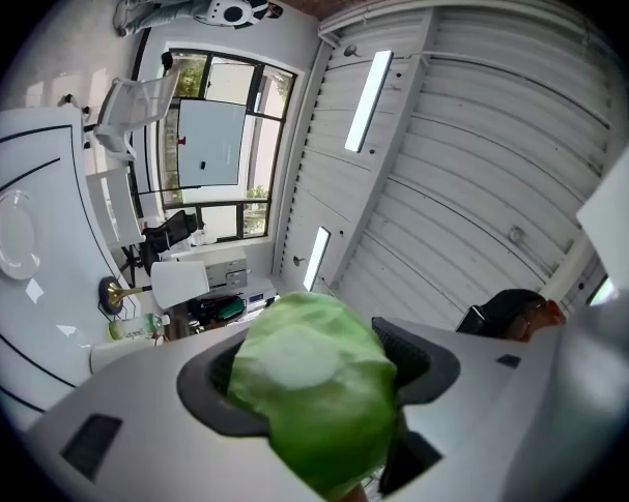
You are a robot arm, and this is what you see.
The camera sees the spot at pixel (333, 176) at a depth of 2072 mm.
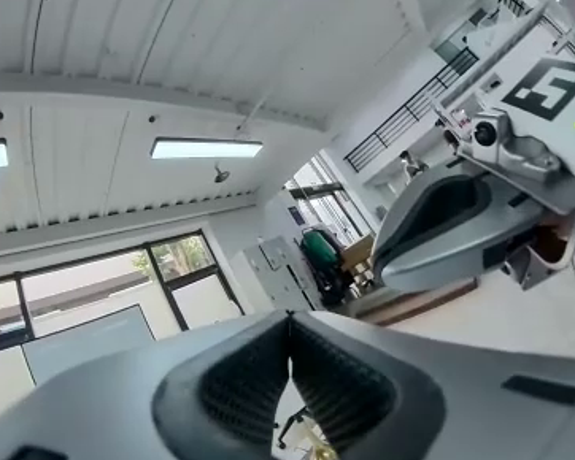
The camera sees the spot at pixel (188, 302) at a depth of 2947 mm.
